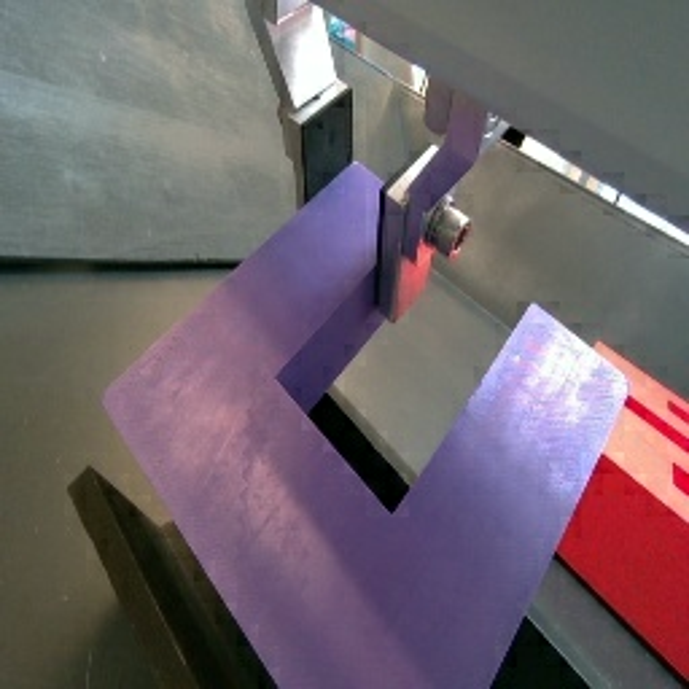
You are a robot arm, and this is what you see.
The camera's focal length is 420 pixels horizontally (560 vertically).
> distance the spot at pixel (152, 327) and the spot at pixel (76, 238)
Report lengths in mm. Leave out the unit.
58
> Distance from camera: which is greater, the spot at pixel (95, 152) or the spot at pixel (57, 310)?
spot at pixel (95, 152)
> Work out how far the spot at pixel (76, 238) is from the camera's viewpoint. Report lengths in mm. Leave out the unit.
232
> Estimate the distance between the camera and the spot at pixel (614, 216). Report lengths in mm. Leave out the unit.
454
